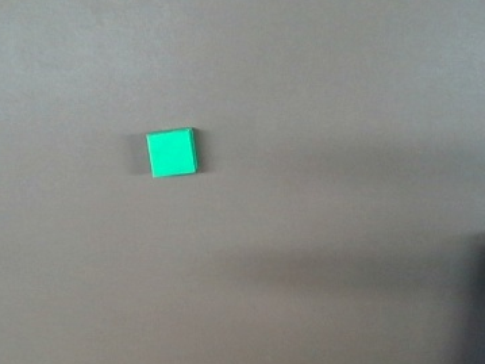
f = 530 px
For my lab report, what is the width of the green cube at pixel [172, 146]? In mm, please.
about 35 mm
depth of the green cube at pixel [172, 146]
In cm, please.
about 41.3 cm
